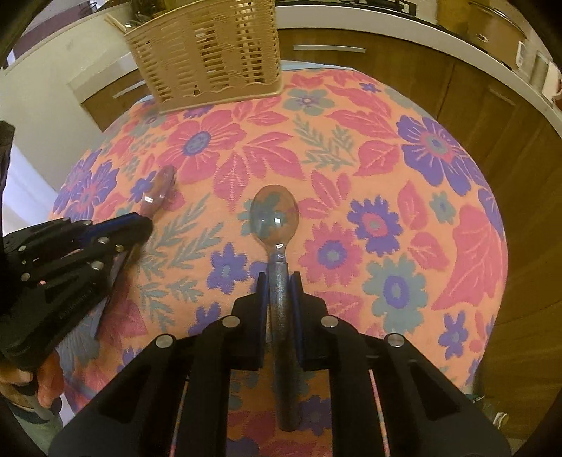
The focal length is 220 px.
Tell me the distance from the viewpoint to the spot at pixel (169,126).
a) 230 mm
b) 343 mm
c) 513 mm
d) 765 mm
a
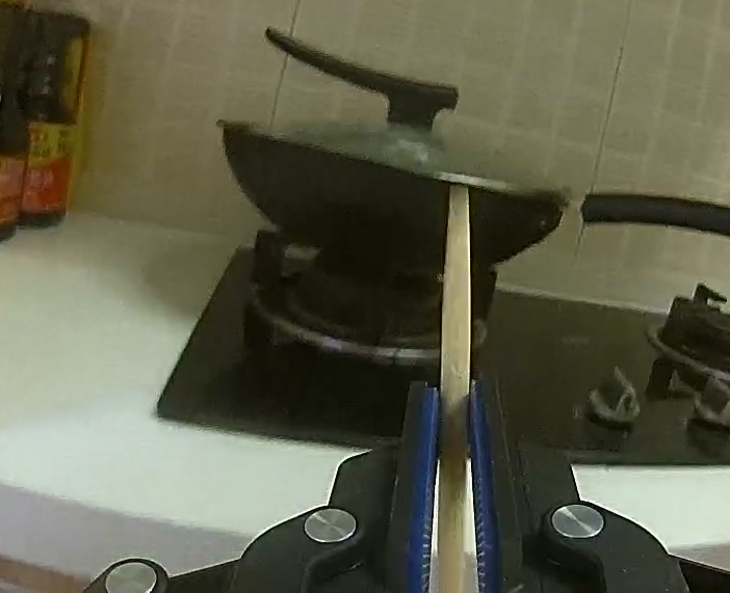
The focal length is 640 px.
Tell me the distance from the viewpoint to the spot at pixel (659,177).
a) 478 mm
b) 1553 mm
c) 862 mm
c
